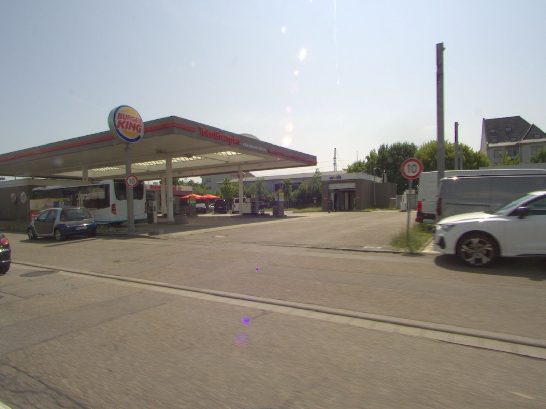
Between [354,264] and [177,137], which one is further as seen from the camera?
[177,137]

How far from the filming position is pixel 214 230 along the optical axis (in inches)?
671

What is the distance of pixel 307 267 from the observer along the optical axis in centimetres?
778

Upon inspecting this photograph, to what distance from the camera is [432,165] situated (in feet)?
185

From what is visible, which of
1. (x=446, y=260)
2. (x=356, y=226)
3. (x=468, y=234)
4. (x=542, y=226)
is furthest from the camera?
(x=356, y=226)

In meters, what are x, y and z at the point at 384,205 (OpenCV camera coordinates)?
(14.75, 0.14, 45.00)

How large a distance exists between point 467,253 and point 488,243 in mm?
591

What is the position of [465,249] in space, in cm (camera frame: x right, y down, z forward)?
(414, 93, 731)

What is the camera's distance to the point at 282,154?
2741cm

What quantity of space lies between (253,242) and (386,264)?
5.49 metres

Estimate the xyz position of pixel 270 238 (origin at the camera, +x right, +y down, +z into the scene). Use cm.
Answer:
(-11, 128, 1303)

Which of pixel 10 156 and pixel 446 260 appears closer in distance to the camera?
pixel 446 260

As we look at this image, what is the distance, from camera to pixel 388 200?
44.7 meters

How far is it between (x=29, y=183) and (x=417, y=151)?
2366 inches

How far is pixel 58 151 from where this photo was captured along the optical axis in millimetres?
23235

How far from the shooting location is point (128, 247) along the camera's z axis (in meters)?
11.8

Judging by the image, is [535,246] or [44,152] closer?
[535,246]

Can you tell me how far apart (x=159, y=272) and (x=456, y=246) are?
22.2 ft

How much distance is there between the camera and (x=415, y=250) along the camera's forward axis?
30.5ft

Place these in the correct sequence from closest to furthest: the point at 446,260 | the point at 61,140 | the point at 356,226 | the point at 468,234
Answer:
1. the point at 468,234
2. the point at 446,260
3. the point at 356,226
4. the point at 61,140

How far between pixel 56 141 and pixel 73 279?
20.3 meters

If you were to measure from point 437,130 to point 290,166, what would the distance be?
21.7 metres

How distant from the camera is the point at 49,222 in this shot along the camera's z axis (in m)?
15.0
